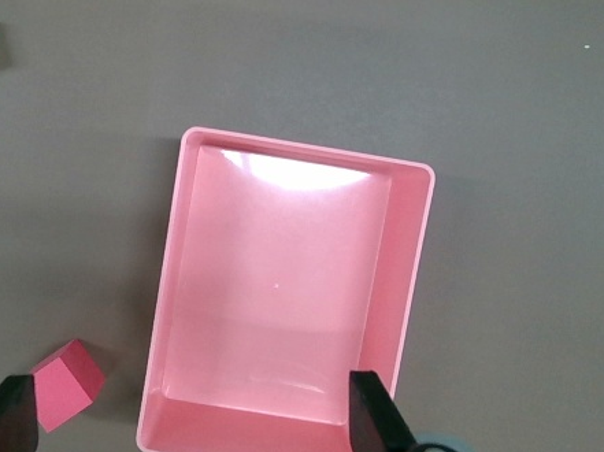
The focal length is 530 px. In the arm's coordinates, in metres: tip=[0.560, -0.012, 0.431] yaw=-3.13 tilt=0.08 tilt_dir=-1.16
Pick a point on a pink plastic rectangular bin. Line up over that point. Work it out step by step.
Pink plastic rectangular bin: pixel (296, 240)
Spot straight below the gripper: (227, 225)
Offset right in the picture ≈ 0.078 m
Offset up in the picture ≈ -0.018 m
Picture right, in the arm's axes = (cos(yaw), sin(yaw)) = (cos(-3.13), sin(-3.13)) = (-1.000, -0.012)
Picture up, in the arm's axes = (-sin(yaw), cos(yaw)) = (0.012, -1.000)
Move = offset right × picture right + offset up × picture up = 0.078 × (-1.000, -0.012) + (-0.018) × (0.012, -1.000) = (-0.078, 0.017) m
Goal = tip + move = (0.560, -0.012) + (-0.078, 0.017) = (0.482, 0.005) m
Distance to move = √((-0.078)² + 0.017²) = 0.080 m
Already lined up (within 0.02 m)? 0.080 ≥ 0.02, so no
